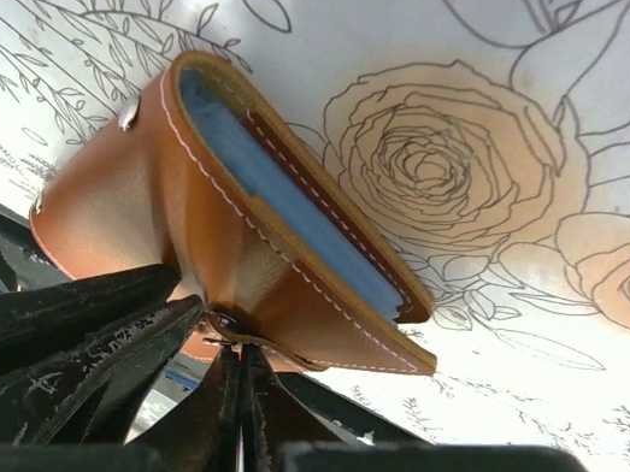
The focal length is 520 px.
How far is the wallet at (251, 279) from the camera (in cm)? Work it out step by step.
Real span ≈ 7.6 cm
Endpoints: (106, 124), (335, 368)
Span in the image = √((335 − 106)² + (368 − 124)²) = 335 px
Distance from the camera = focal length × real span / span in the image = 520 × 7.6 / 335 = 11.8 cm
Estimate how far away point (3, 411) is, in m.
0.08
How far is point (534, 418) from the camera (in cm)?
13.0
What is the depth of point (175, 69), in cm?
8.2
